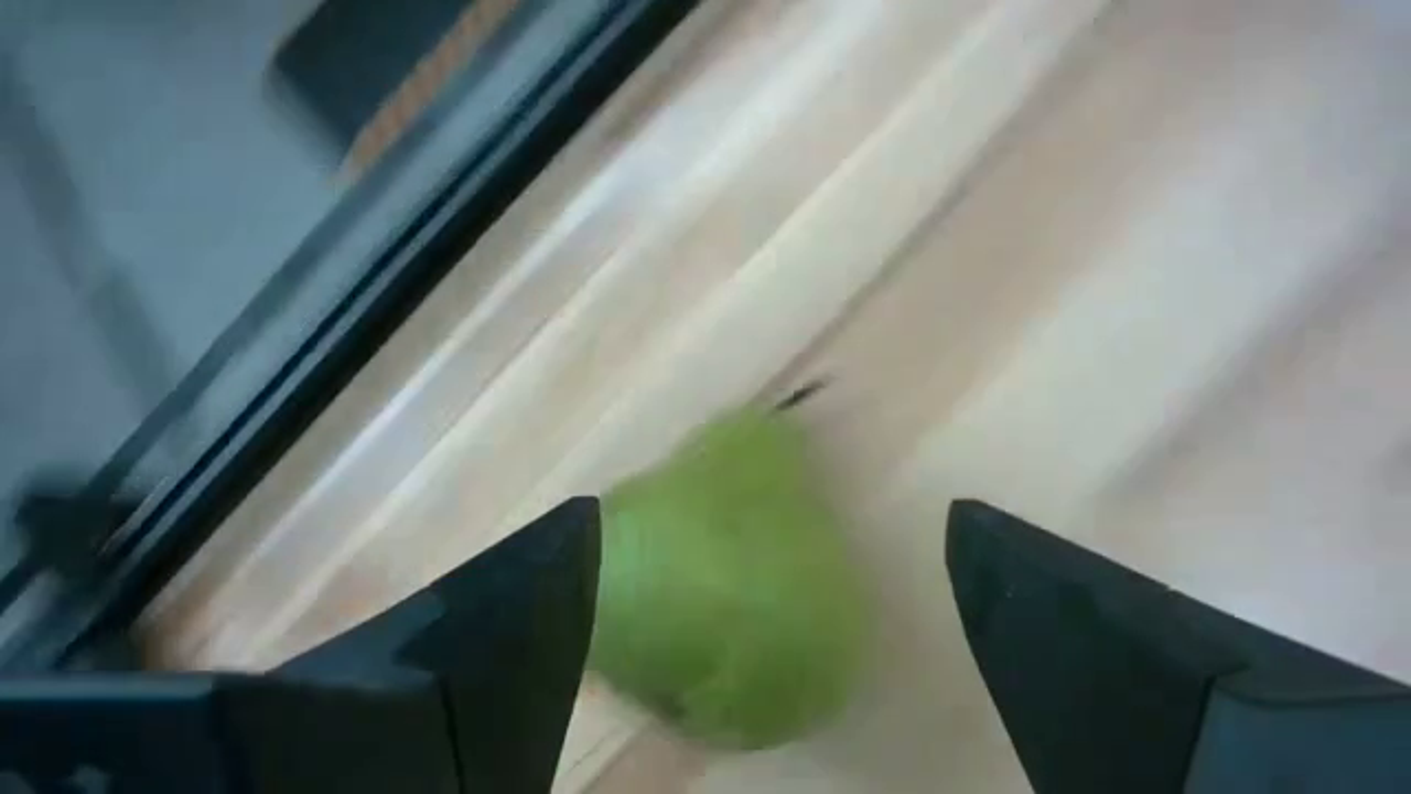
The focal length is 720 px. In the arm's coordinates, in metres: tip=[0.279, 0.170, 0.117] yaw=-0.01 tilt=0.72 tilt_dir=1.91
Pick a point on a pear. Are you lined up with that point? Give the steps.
Pear: at (728, 585)
Spot straight below the gripper: (857, 578)
Error right in the image ~ -0.026 m
Error up in the image ~ -0.004 m
Image right, in the arm's axes = (cos(yaw), sin(yaw)) = (cos(-0.01), sin(-0.01)) = (1.000, -0.010)
Image up, in the arm's axes = (-sin(yaw), cos(yaw)) = (0.010, 1.000)
Move = error right * image right + error up * image up = -0.026 * (1.000, -0.010) + (-0.004) * (0.010, 1.000) = (-0.026, -0.004) m
Goal = tip + move = (0.279, 0.170) + (-0.026, -0.004) = (0.253, 0.166) m
Length of the move = sqrt((-0.026)**2 + (-0.004)**2) = 0.026 m
Lined up (within 0.02 m)? 0.026 >= 0.02, so no
